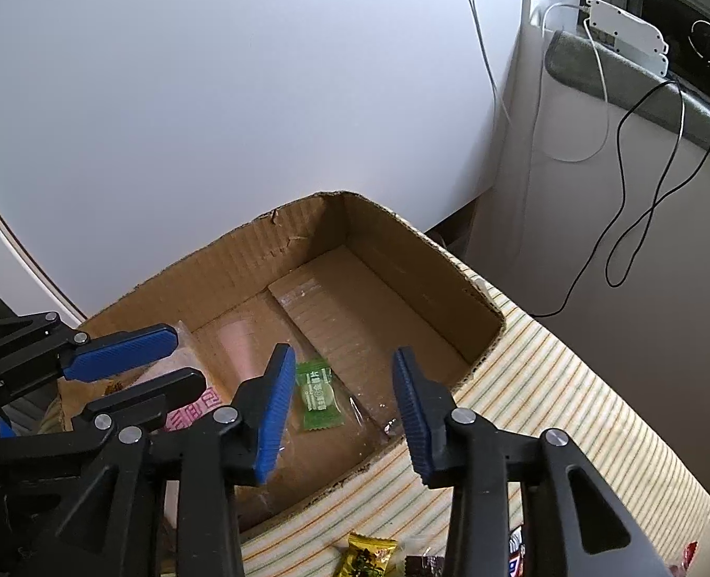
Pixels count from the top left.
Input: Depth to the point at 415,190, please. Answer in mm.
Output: 405mm
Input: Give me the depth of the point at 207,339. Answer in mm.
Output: 231mm
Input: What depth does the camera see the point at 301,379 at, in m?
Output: 0.21m
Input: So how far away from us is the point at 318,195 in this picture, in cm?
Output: 24cm
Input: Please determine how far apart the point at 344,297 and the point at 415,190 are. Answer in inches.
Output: 9in
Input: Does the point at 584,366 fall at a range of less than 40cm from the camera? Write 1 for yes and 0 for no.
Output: 1
